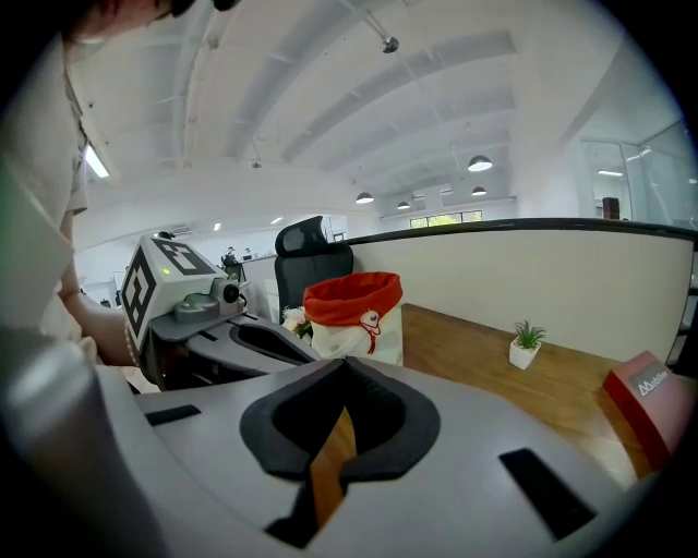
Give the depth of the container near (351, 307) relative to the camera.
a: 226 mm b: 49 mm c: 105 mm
a

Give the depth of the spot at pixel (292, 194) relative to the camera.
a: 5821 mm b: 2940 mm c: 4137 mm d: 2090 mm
c

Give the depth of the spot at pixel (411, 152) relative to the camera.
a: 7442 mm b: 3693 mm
b

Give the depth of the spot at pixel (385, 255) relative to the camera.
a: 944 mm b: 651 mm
b

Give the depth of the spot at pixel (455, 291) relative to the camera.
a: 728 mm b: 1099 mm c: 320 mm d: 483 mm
d

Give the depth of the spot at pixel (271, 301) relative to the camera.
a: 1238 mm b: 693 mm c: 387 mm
a

